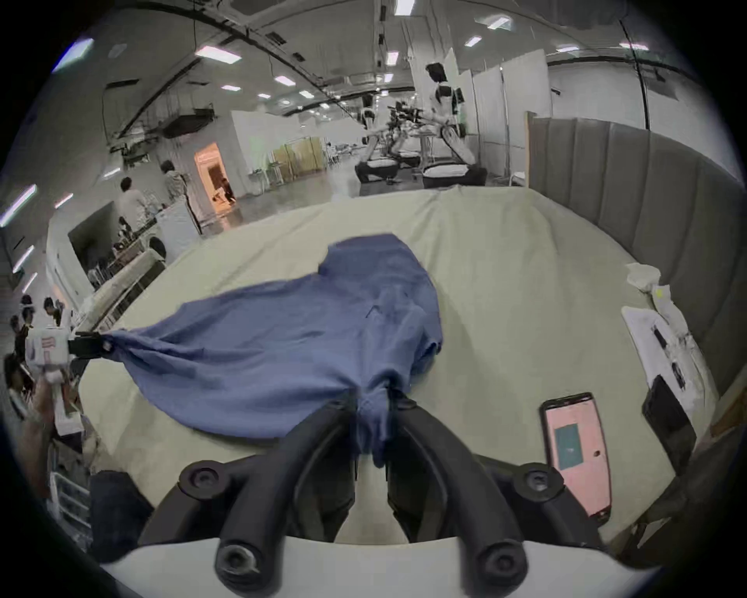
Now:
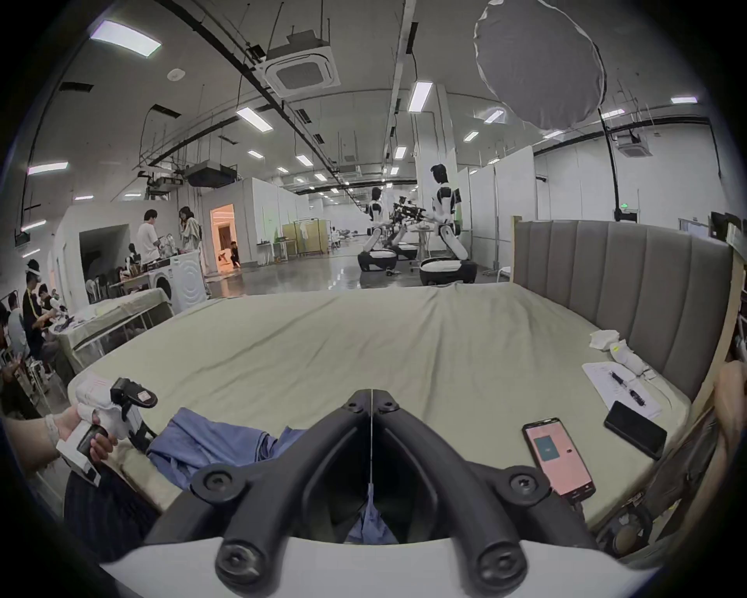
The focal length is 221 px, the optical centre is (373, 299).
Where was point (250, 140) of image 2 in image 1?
[220, 76]
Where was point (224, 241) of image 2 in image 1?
[217, 181]
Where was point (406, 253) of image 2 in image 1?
[408, 161]
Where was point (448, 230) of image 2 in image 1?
[451, 132]
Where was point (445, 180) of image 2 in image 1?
[443, 79]
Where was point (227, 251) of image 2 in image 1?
[220, 190]
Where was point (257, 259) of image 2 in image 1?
[252, 190]
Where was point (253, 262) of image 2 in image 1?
[248, 194]
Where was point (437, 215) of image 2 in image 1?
[438, 116]
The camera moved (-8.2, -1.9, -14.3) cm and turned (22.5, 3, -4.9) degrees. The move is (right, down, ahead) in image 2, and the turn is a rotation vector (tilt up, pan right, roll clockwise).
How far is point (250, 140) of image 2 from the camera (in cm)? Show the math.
Same point in image 1: (220, 76)
Lens distortion: too large to triangulate
Depth by eye ≈ 609.2 cm
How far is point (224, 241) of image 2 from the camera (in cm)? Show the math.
Same point in image 1: (217, 181)
Lens distortion: too large to triangulate
Depth by eye ≈ 674.0 cm
